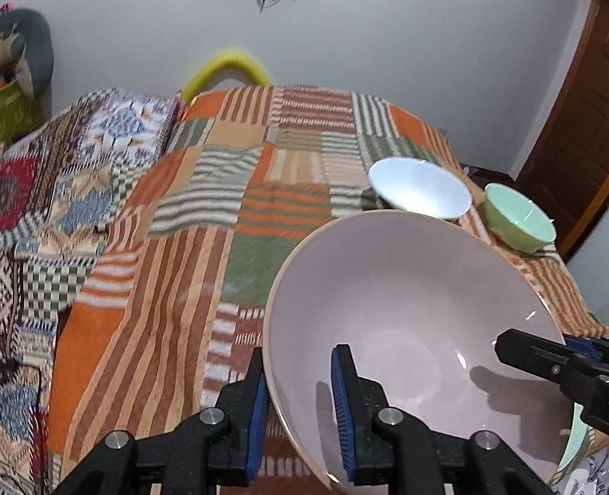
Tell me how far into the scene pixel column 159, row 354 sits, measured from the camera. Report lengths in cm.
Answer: about 26.2 cm
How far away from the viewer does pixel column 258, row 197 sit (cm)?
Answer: about 41.8 cm
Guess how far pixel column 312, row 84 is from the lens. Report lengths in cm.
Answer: about 145.2 cm
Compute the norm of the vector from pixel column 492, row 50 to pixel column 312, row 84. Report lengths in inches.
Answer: about 44.8 in
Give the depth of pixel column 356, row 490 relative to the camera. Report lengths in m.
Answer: about 0.073 m
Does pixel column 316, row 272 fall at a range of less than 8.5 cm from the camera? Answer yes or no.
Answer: no
